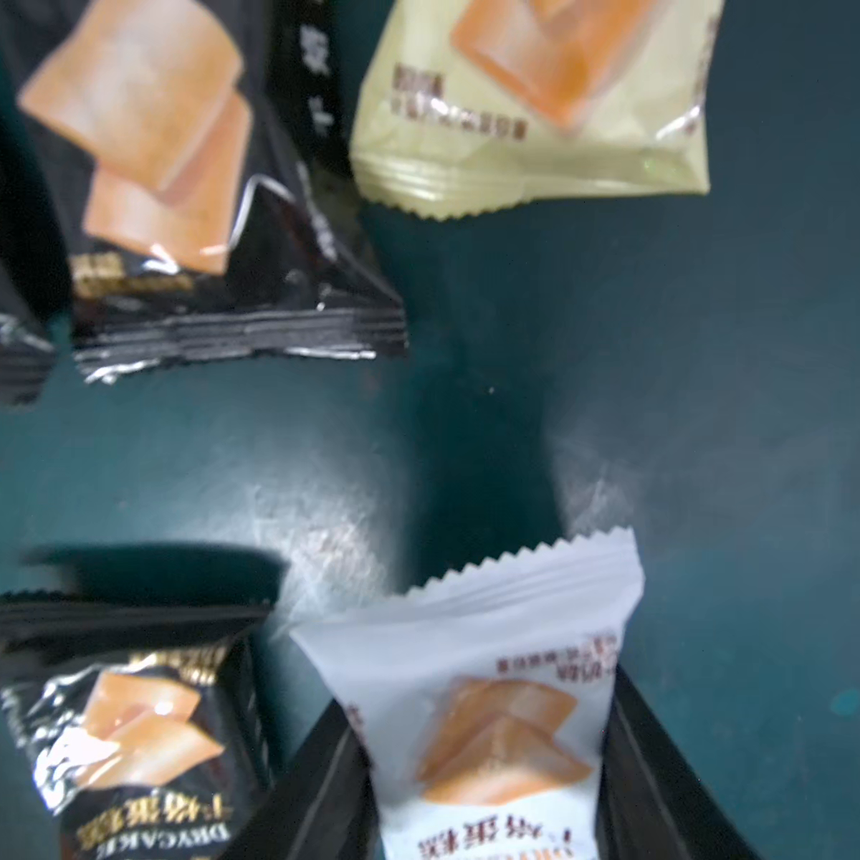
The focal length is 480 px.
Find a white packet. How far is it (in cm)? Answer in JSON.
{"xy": [468, 673], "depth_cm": 6.7}
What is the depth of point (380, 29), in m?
0.074
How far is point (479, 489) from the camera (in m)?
0.104
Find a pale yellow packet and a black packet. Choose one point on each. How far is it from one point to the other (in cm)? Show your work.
Pale yellow packet: at (520, 99), depth: about 6.7 cm
Black packet: at (123, 73), depth: about 6.0 cm
Gap across the image: about 5.1 cm
Depth gap = 6.7 - 6.0 = 0.7 cm
Distance = sqrt(gap across the image^2 + depth gap^2) = sqrt(5.1^2 + 0.7^2) = 5.1 cm
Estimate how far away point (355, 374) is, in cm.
9.5
